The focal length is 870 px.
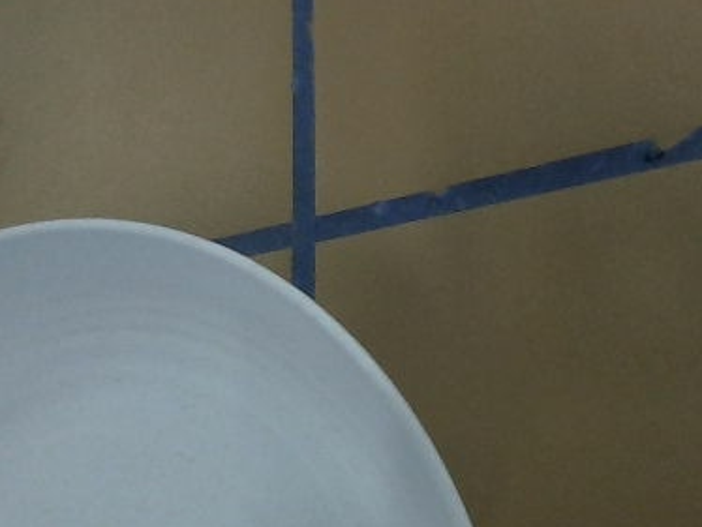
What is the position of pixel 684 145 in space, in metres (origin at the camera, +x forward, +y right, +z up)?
(0.255, 0.100, 0.036)

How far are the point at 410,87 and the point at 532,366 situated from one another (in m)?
0.11

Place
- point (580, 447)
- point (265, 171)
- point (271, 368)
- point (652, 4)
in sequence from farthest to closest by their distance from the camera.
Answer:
1. point (265, 171)
2. point (652, 4)
3. point (580, 447)
4. point (271, 368)

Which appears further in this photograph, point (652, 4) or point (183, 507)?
point (652, 4)

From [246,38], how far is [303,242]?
0.324 feet

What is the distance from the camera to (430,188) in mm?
298

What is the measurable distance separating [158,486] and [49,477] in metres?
0.03

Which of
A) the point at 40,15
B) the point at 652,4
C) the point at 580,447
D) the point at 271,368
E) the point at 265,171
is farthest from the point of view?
the point at 40,15

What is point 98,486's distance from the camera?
0.22m

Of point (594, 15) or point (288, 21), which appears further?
point (288, 21)

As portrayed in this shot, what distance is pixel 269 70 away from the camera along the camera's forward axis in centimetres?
35.4

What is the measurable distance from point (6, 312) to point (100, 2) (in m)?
0.25

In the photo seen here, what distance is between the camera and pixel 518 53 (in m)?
0.29

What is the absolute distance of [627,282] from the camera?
253 mm

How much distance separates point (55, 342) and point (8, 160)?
0.24 m

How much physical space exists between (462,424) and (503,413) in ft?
0.05

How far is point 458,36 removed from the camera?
0.31 metres

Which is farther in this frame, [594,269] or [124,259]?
[594,269]

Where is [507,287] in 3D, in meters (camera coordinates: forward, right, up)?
(0.273, 0.050, -0.008)

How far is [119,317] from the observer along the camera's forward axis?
8.32 inches

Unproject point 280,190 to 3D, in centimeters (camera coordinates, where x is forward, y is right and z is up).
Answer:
(33.4, -2.6, 2.8)

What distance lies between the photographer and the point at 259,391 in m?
0.20

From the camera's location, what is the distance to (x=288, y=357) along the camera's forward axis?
0.20m
